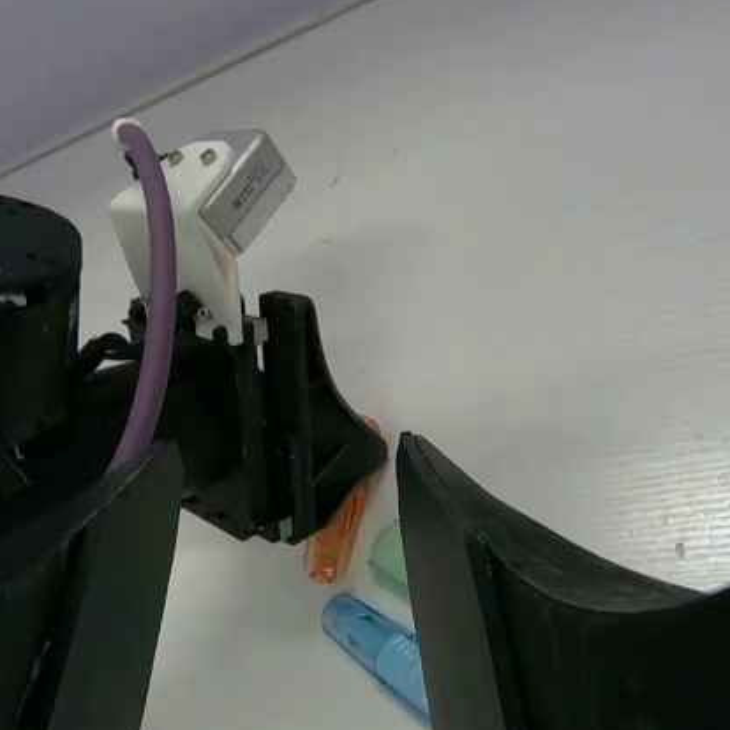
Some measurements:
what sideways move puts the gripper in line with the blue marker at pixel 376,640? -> right 0.032 m
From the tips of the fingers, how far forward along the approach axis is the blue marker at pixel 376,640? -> 0.017 m
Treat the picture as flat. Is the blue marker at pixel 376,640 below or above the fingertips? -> below
